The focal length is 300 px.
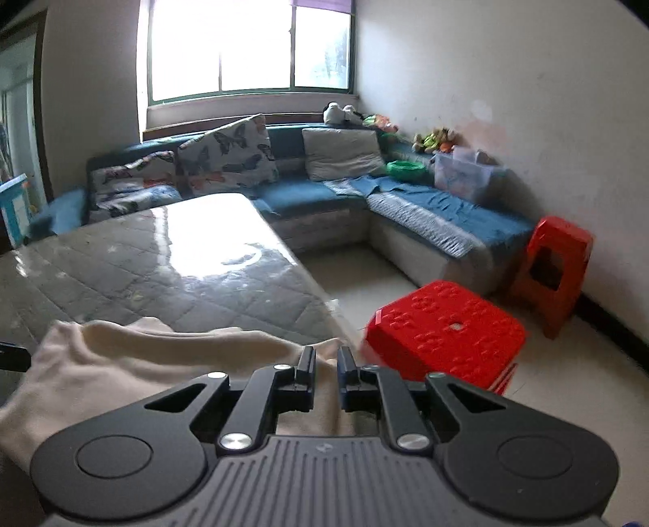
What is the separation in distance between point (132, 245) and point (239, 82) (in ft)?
8.365

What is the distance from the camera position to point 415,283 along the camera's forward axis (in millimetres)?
1445

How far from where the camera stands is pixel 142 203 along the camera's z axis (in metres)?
1.390

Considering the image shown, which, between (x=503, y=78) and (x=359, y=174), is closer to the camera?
(x=503, y=78)

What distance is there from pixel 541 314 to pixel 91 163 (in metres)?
2.709

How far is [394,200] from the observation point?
151.4 cm

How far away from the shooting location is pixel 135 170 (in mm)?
1474

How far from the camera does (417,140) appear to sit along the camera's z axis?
6.376 ft

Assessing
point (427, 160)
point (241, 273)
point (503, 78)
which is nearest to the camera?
point (241, 273)

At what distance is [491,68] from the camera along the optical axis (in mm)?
1290

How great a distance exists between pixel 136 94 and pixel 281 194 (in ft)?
4.127

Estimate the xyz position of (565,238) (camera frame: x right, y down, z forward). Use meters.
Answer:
(1.019, -0.184, 0.980)

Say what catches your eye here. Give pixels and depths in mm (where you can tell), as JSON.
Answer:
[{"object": "green bowl", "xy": [405, 168], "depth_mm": 1804}, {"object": "blue corner sofa", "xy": [446, 219], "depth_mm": 1310}, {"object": "clear box", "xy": [466, 174]}]

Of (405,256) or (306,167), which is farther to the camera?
(306,167)

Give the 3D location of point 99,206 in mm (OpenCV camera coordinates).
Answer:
(-1278, -420, 1304)

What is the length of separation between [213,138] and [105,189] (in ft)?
2.456

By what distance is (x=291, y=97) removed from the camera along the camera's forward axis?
2.374m

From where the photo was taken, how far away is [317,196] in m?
1.619
